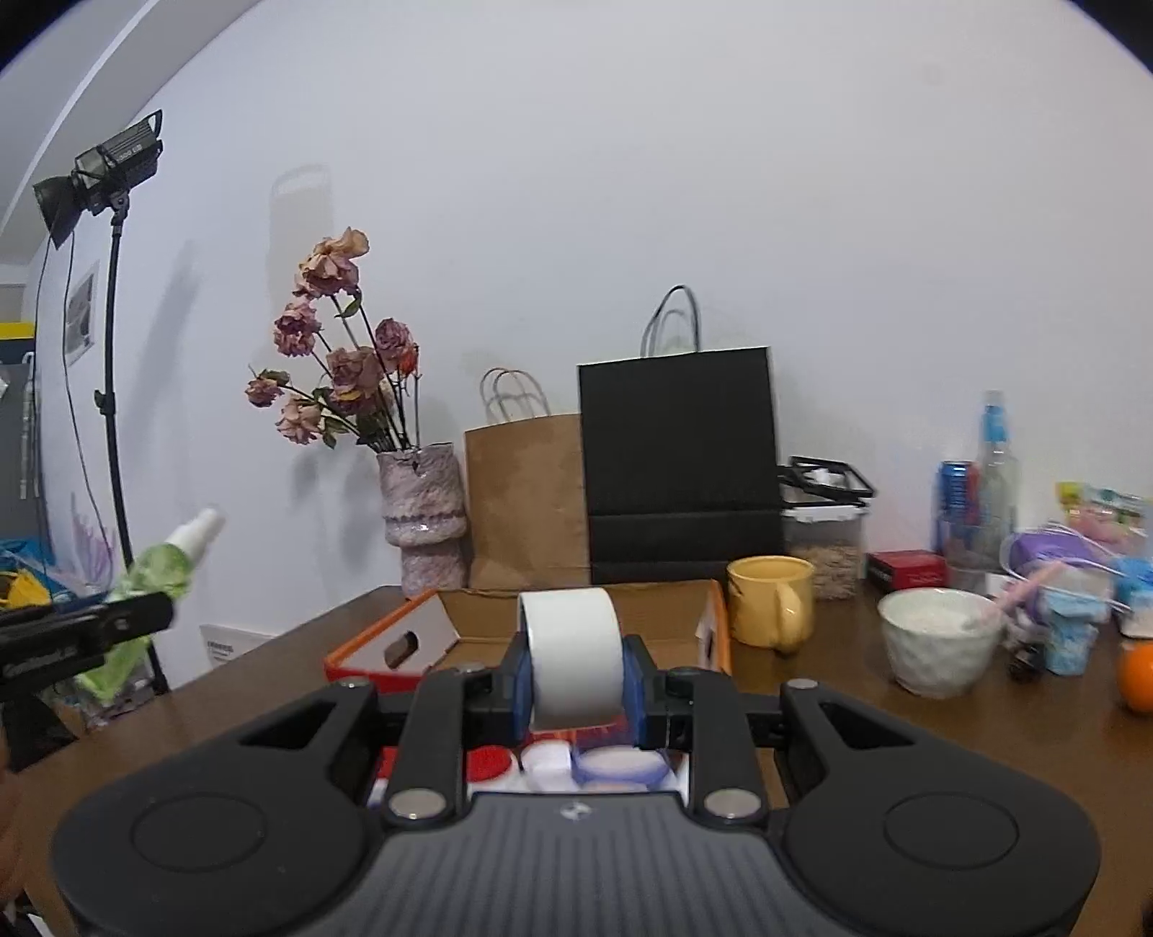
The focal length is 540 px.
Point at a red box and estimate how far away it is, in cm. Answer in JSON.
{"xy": [894, 571], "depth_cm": 60.3}
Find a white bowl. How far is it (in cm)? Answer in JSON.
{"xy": [938, 659], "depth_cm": 35.1}
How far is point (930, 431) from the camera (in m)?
0.647
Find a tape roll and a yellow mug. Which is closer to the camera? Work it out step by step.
Tape roll: at (570, 625), depth ≈ 13.3 cm
Yellow mug: at (770, 590), depth ≈ 51.9 cm
Compare the depths: 13.3 < 51.9
Closer to the camera: tape roll
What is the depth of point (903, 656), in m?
0.381
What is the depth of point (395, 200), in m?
0.830
